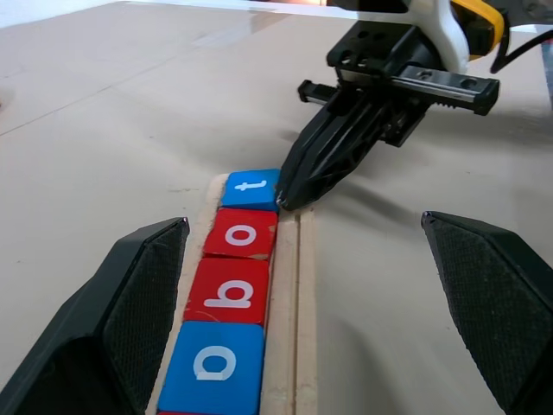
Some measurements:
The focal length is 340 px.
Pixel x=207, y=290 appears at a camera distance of 14.0 cm.
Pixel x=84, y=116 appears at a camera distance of 29.1 cm.
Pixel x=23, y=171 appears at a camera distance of 22.8 cm.
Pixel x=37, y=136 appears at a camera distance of 26.7 cm.
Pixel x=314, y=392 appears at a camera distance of 11.6 cm.
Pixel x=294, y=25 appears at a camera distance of 51.2 cm.
